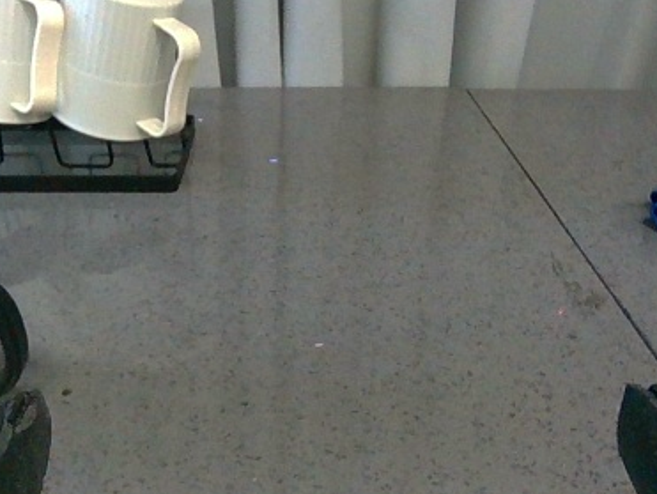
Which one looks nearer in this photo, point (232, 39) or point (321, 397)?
point (321, 397)

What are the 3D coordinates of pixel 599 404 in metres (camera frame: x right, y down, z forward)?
(0.124, 0.073, 0.337)

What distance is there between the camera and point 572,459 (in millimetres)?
307

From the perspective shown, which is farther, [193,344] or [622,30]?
[622,30]

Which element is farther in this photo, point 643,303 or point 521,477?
point 643,303

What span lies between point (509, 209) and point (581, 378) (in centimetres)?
18.0

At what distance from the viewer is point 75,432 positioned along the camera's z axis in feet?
0.99

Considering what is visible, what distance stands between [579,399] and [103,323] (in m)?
0.24

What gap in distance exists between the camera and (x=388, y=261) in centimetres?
44.2

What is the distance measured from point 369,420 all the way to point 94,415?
0.12 m

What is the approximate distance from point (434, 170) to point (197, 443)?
332mm

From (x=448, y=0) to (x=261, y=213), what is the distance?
1.177 ft

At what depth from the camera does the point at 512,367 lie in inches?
14.10

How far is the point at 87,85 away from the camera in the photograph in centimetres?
44.5

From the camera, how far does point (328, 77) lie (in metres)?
0.75

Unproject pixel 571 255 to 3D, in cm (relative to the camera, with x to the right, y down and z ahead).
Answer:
(15.0, 0.6, 45.5)

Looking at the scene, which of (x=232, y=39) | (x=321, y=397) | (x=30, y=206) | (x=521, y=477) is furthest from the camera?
(x=232, y=39)

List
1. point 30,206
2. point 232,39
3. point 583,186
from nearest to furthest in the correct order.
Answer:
point 30,206
point 583,186
point 232,39

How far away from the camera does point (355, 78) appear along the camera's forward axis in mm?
766

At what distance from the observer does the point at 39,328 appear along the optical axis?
14.37 inches

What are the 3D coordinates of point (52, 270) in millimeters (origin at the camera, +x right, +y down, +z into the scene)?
(-169, 14, 416)

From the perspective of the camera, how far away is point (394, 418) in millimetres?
322

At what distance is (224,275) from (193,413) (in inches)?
4.68
